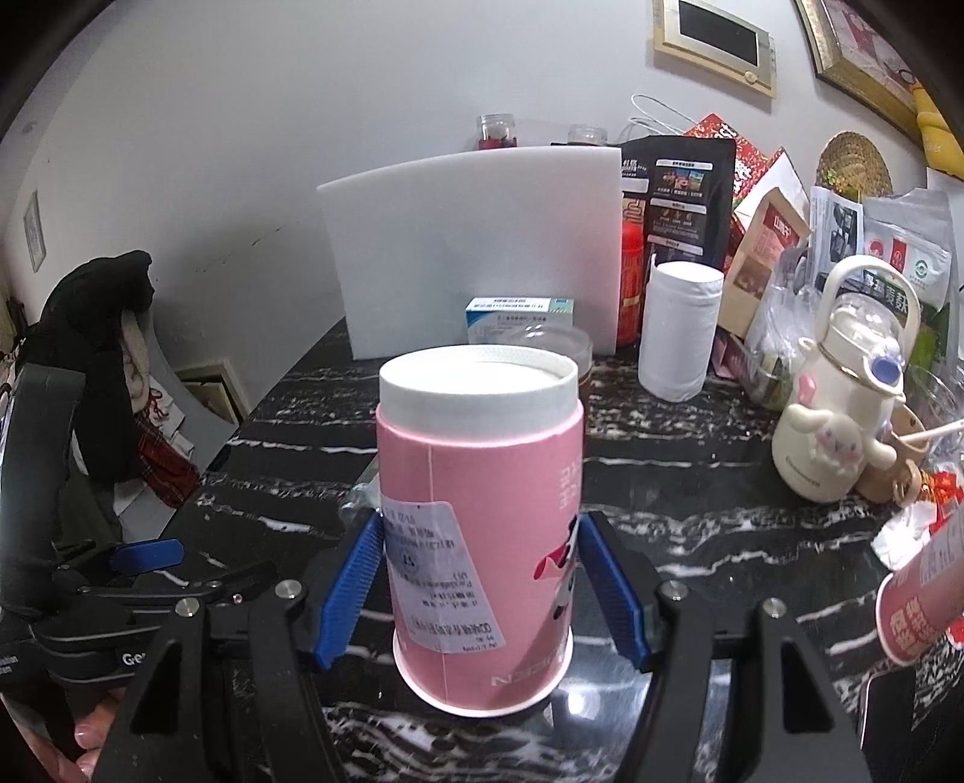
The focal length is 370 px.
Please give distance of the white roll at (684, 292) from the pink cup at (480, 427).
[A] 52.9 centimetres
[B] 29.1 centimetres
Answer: B
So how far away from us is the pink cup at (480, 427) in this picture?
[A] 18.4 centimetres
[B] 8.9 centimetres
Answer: B
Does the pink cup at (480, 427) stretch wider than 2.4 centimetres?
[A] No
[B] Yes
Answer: B
